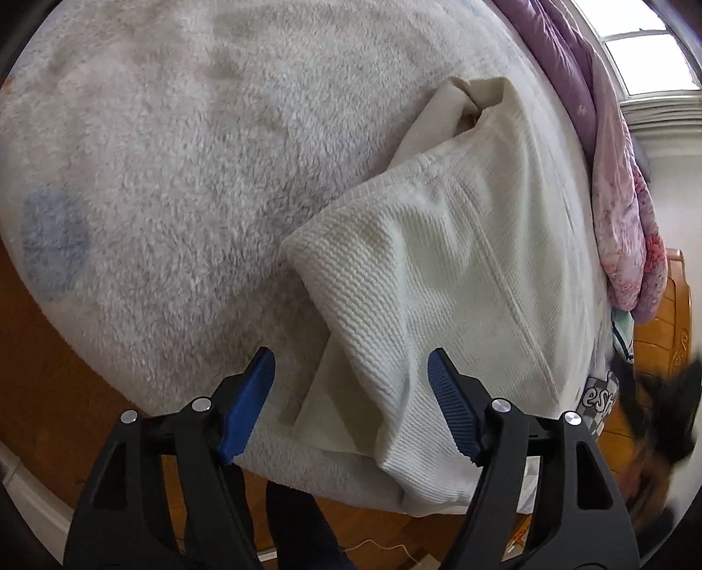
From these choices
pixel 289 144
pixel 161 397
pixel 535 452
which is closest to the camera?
pixel 535 452

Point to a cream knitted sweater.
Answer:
(461, 271)

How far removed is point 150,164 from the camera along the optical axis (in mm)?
90

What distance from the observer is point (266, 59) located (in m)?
0.11

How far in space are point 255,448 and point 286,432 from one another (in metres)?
0.02

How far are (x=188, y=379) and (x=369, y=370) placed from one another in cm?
8.3

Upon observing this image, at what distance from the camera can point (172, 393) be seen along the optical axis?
0.321ft

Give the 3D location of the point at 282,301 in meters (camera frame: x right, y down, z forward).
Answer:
(-0.033, 0.009, 0.124)

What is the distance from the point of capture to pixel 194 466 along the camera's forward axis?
0.04 meters

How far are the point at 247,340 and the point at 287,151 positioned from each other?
0.09m

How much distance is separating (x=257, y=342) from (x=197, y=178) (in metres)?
0.08

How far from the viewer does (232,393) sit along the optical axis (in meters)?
0.08

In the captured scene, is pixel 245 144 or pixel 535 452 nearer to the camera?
pixel 535 452

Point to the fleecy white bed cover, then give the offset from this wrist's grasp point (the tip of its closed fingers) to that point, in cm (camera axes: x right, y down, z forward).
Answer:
(153, 153), offset (-9.3, -9.6, -4.1)

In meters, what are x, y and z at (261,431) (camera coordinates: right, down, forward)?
(-0.047, 0.078, 0.119)

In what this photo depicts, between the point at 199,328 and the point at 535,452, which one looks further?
the point at 199,328

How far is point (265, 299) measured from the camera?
0.394 ft

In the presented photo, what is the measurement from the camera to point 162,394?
95 millimetres

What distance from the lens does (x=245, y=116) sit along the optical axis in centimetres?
10.8
